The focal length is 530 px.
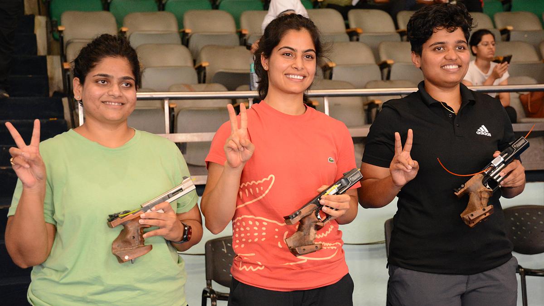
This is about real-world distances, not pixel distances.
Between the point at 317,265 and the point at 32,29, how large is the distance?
4.63m

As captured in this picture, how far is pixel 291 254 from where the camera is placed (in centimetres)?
146

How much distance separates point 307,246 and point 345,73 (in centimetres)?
313

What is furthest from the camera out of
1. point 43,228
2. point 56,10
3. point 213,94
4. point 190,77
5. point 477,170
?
point 56,10

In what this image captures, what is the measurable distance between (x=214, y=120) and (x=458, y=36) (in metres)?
2.01

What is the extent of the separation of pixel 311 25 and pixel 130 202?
0.77 m

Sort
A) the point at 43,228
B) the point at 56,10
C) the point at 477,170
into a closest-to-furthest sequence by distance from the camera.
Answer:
the point at 43,228
the point at 477,170
the point at 56,10

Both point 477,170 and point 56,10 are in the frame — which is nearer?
point 477,170

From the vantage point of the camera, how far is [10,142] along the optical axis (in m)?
3.36

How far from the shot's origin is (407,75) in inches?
179

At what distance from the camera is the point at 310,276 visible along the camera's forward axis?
1.44m

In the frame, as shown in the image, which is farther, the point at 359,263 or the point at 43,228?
the point at 359,263

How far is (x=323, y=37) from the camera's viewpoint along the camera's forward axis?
5.92ft

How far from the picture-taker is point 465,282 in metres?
1.62

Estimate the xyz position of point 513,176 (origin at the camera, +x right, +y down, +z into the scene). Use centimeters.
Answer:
(76, 7, 166)

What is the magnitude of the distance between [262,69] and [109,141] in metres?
0.54

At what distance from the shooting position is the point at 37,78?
4.30 meters

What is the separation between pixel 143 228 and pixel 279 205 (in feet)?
1.22

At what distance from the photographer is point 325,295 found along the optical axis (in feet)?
4.75

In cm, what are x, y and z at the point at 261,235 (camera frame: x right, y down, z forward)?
(-3, 23, 146)

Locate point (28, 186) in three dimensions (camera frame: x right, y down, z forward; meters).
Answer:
(-0.59, 0.08, 1.29)

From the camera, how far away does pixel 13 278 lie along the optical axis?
8.45 feet

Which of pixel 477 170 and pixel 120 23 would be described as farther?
pixel 120 23
